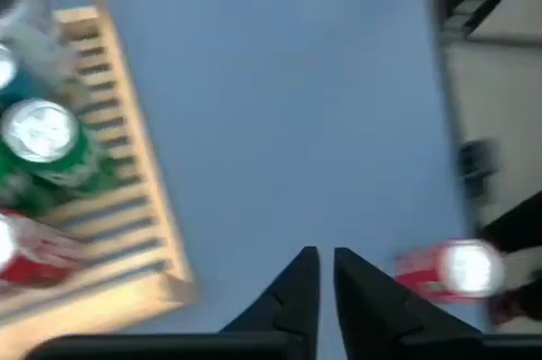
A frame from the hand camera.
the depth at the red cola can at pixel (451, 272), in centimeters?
Roughly 32.9 centimeters
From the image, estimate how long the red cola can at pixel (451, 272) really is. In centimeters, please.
Roughly 11.3 centimeters
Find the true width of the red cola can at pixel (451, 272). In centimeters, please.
Roughly 5.7 centimeters
